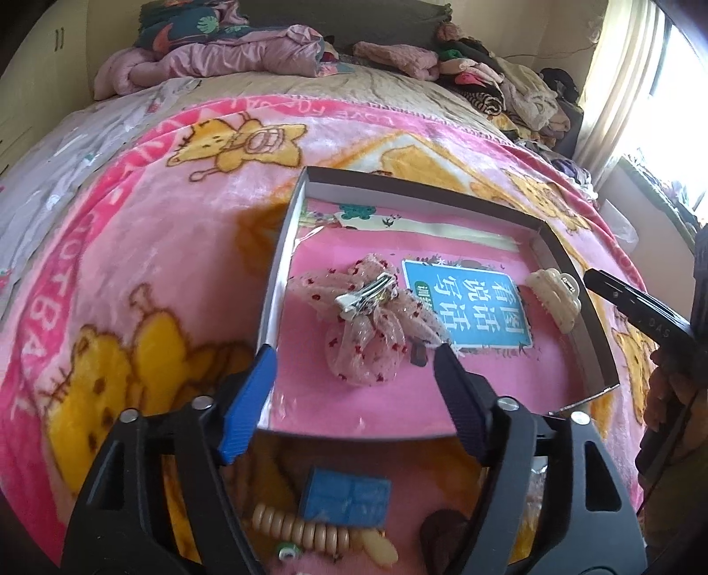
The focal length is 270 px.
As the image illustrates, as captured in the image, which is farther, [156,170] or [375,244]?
[156,170]

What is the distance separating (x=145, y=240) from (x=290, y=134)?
0.28 metres

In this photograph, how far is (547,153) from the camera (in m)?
1.13

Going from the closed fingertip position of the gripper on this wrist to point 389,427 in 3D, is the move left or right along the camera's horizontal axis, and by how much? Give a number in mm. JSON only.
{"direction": "right", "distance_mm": 22}

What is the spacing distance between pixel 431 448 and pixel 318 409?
7.6cm

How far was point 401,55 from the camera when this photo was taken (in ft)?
3.51

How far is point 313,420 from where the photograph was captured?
0.472 ft

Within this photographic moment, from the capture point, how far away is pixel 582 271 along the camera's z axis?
0.988 feet

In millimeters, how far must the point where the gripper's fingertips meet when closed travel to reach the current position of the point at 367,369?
33

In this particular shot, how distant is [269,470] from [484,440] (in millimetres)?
123

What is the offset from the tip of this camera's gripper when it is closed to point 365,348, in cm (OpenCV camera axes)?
(0.7, 0.4, 2.8)

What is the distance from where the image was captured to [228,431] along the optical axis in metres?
0.06

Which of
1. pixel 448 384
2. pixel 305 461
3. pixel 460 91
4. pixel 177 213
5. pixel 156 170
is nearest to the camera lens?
pixel 448 384

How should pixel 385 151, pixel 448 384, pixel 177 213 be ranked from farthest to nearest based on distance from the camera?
1. pixel 385 151
2. pixel 177 213
3. pixel 448 384

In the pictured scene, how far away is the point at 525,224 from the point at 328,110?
429mm

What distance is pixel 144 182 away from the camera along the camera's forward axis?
0.25 m

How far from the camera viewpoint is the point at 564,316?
0.686 ft

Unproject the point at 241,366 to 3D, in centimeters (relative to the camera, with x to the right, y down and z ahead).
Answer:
(-7.2, 5.4, 15.9)

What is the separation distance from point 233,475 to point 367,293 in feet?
0.46

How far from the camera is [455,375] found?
0.288 feet

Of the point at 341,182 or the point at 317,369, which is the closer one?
the point at 317,369

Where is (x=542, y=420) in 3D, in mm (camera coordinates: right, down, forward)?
(60, 44, 63)

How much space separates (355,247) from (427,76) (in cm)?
152.7

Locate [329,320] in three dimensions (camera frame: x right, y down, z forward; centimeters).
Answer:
(-1.5, 2.3, 16.7)

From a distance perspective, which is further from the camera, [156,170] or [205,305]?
[156,170]

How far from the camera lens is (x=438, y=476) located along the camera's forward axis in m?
0.13

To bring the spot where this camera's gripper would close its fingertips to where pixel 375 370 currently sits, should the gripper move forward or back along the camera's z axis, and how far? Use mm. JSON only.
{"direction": "forward", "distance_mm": 26}
